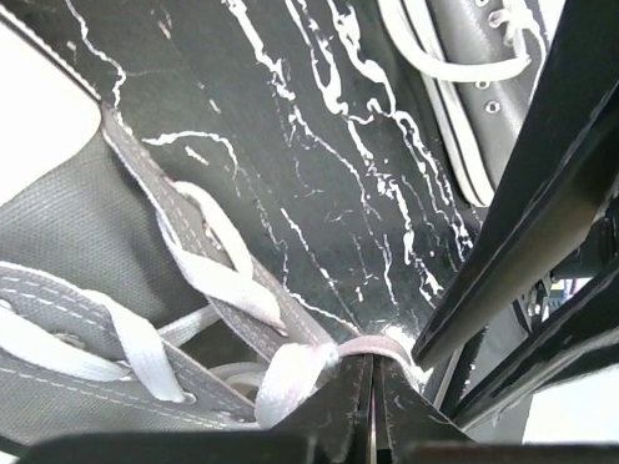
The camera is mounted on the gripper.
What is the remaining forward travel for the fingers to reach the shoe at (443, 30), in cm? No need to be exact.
25 centimeters

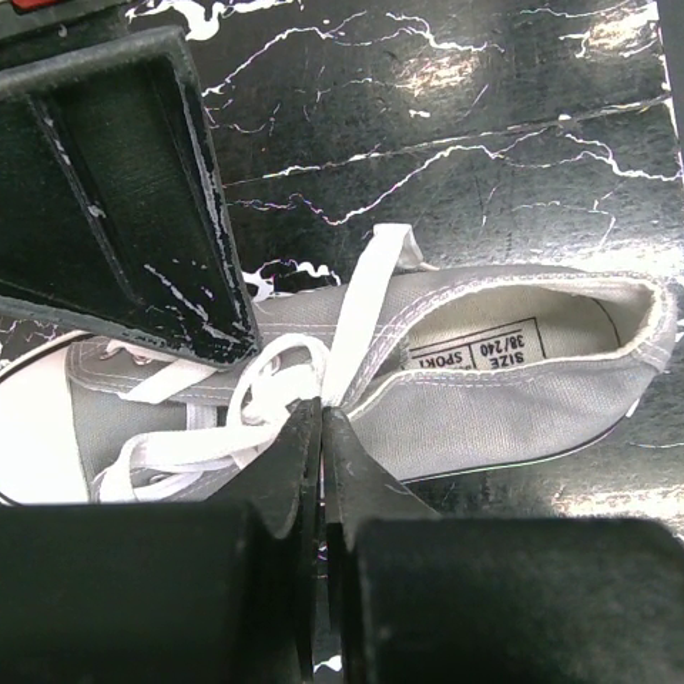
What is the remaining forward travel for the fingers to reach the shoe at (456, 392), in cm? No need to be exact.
2 centimeters

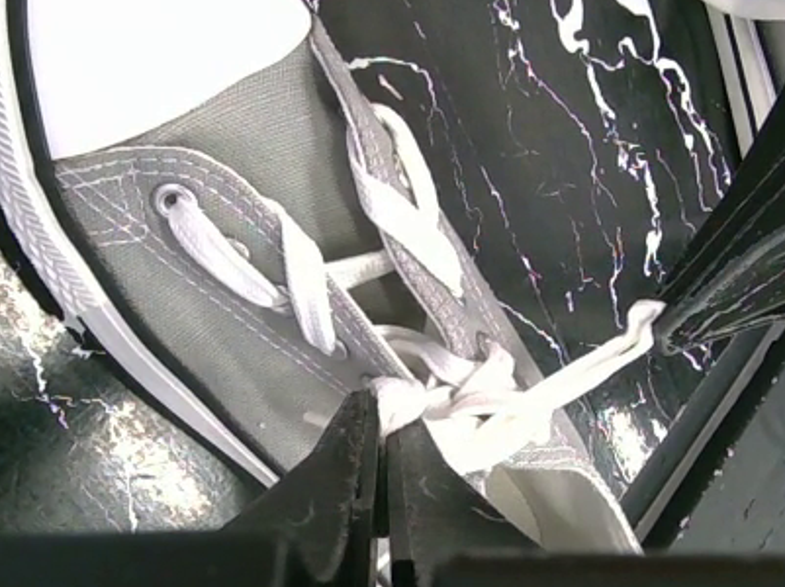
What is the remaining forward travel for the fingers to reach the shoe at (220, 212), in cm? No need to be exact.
4 centimeters

